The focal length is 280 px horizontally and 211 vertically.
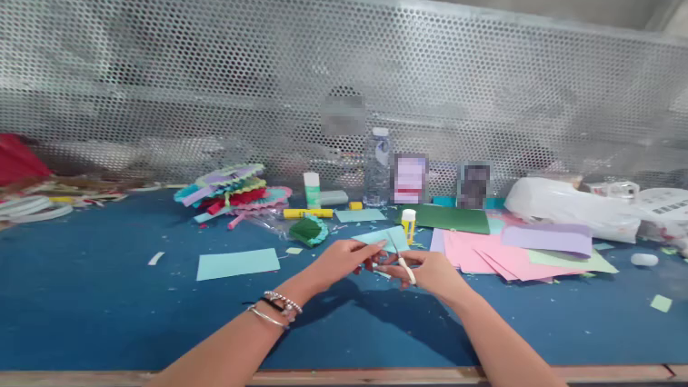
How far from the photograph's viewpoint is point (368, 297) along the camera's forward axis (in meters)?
0.370

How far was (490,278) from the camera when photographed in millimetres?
405

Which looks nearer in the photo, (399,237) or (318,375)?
(318,375)

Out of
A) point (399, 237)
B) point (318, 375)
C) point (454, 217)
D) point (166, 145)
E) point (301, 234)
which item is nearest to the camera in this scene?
point (318, 375)

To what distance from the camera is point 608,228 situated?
498 mm

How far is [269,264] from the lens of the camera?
0.465 m

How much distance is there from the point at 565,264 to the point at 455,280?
28.7 cm

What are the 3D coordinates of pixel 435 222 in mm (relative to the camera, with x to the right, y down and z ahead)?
(207, 84, 628)

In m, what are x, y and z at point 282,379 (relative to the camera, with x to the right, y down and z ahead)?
(-0.065, 0.244, 0.256)

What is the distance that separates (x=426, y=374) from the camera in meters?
0.241

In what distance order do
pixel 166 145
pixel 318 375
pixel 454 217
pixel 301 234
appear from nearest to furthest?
pixel 318 375 < pixel 301 234 < pixel 454 217 < pixel 166 145

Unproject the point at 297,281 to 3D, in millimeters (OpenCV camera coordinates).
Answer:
(-55, 136, 330)

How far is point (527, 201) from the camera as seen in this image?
1.994 ft

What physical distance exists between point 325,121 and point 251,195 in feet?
0.997

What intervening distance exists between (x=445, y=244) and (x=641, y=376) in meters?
0.362

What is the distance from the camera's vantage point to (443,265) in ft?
1.089

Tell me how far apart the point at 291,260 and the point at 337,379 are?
0.262 meters

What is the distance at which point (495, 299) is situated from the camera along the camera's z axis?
353mm

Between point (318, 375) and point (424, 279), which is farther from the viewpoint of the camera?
point (424, 279)

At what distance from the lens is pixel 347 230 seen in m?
0.581

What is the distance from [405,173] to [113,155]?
855 mm

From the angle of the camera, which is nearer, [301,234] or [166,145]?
[301,234]

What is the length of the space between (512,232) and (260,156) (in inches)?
28.87
